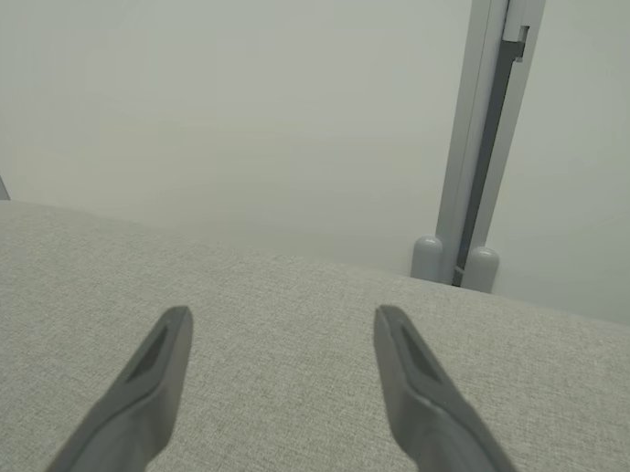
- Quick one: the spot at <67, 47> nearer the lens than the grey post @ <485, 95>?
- No
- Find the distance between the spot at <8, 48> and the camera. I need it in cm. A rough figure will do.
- Around 80 centimeters
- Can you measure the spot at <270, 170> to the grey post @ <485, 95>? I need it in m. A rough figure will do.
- Around 0.31 meters
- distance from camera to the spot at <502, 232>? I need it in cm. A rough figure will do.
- Around 62 centimeters
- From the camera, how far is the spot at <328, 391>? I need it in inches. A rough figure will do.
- Around 9 inches
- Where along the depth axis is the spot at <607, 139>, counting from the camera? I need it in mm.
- Around 521 millimeters
